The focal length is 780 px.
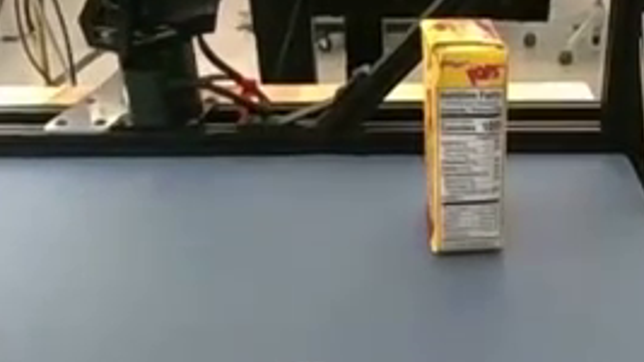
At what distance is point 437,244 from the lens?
0.450 meters

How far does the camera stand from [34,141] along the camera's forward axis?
63.6 centimetres

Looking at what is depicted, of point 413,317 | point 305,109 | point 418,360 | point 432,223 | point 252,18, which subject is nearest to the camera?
point 418,360

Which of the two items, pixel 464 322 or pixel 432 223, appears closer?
pixel 464 322

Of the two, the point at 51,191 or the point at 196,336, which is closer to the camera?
the point at 196,336

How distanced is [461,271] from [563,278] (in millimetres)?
58

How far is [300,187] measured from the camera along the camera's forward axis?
0.556 m

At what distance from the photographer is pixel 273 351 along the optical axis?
38.5 cm

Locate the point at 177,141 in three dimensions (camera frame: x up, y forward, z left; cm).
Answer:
(2.8, 61.9, 10.5)

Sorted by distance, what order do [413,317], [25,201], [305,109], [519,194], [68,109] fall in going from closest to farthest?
[413,317] < [519,194] < [25,201] < [305,109] < [68,109]

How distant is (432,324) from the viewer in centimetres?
39.4

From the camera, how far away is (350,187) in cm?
55.1

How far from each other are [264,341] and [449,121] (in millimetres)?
150

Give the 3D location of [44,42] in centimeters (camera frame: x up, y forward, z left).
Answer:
(20.4, 128.5, 40.8)

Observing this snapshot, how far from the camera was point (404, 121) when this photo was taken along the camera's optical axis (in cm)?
61.0

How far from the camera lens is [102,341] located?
405mm

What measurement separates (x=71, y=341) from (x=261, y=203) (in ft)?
0.549

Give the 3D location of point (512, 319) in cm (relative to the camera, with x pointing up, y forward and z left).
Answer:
(-7.1, 39.0, -9.8)

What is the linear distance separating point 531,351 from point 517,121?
29.3 cm

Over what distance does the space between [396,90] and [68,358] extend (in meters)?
0.331

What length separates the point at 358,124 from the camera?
1.979ft

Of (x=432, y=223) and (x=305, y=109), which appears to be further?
(x=305, y=109)

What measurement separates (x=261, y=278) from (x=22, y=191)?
21.8cm
